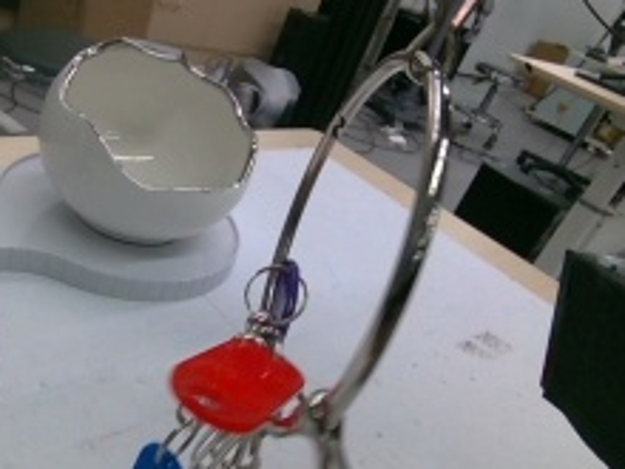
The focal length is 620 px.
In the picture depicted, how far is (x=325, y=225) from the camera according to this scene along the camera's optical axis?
1.778 ft

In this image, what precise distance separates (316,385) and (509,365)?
172 millimetres

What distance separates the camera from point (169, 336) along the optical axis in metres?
0.334

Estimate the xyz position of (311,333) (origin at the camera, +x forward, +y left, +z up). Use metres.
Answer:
(0.392, 0.002, -0.062)

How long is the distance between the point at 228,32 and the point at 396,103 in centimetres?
105.2

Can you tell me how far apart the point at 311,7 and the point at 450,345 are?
11.058 ft

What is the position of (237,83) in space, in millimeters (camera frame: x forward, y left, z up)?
(2440, 304, 599)

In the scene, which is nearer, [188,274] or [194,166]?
[188,274]

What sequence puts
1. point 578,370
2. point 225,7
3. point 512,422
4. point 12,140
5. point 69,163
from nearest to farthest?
point 578,370 → point 69,163 → point 512,422 → point 12,140 → point 225,7

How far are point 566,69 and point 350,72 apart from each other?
1000mm

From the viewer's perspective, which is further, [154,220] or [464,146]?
[464,146]

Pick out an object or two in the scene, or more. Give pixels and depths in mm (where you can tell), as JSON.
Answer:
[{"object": "white eggshell-shaped bowl", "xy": [146, 146], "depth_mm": 425}, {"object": "ring", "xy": [399, 257]}]

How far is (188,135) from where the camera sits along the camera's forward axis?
1.374 feet

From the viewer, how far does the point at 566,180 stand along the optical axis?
3.713 m

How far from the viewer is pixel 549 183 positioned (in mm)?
3605

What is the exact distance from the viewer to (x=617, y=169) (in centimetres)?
195.1

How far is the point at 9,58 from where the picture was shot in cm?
113.4

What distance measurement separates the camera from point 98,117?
38.9cm
